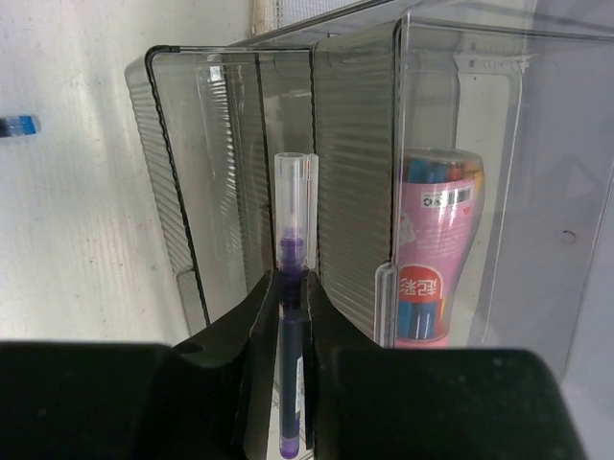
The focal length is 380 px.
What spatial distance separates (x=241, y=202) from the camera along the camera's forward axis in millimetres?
275

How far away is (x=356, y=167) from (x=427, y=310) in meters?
0.08

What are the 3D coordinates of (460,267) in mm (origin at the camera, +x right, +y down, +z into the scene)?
(78, 16, 191)

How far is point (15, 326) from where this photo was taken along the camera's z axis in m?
0.22

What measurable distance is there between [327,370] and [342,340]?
4.0cm

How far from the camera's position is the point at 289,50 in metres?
0.17

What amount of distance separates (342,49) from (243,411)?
0.13m

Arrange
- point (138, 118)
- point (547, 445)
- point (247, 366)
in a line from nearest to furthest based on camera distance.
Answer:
point (547, 445) → point (247, 366) → point (138, 118)

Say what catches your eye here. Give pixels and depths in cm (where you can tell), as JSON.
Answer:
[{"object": "purple pen", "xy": [293, 240], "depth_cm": 14.3}, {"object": "clear plastic organizer", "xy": [240, 172]}]

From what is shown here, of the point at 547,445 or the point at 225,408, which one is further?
the point at 225,408

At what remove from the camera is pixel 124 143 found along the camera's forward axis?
226mm

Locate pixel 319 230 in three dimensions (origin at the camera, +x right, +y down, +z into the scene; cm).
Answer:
(0.7, -0.3, 19.8)

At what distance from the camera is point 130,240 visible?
9.58 inches

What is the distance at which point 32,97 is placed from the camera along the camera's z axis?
196 millimetres

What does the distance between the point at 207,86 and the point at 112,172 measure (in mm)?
80

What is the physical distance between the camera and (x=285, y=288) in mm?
146

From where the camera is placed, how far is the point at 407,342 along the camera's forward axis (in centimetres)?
19.3
